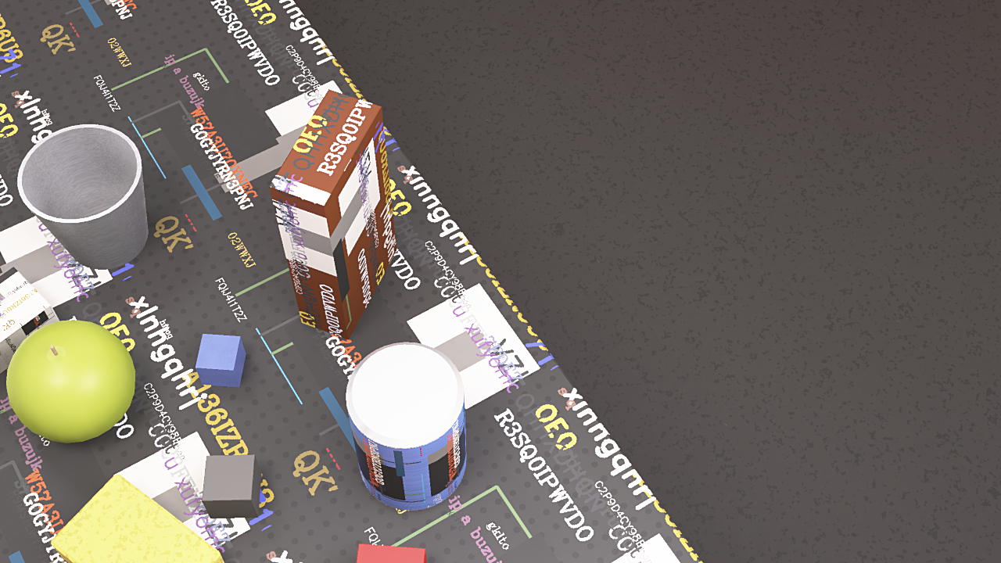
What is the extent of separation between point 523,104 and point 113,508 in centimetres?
137.8

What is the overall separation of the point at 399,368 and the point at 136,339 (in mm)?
244

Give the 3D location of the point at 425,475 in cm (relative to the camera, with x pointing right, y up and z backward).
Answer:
(-4.9, -12.5, -84.7)

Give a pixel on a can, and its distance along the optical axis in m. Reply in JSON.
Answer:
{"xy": [408, 424], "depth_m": 0.809}

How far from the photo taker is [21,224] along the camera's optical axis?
3.336 feet

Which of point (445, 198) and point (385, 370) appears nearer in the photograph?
point (385, 370)

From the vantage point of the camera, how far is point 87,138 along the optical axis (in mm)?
970

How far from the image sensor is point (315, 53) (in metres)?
1.110

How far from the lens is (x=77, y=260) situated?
0.995m

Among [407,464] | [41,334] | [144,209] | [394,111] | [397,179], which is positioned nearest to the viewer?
[407,464]

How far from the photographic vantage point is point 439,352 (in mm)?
839

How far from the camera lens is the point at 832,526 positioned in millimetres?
1762

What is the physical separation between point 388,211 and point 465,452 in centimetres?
18.6

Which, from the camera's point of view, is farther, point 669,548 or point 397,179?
point 397,179

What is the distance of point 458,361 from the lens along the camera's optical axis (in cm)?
95.7

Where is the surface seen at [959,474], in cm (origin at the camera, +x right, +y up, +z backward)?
(62.8, -26.4, -180.3)

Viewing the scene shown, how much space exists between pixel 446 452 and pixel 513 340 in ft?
0.502

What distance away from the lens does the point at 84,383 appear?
2.844ft

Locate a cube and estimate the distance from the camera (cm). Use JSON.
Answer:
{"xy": [231, 486], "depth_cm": 87.0}
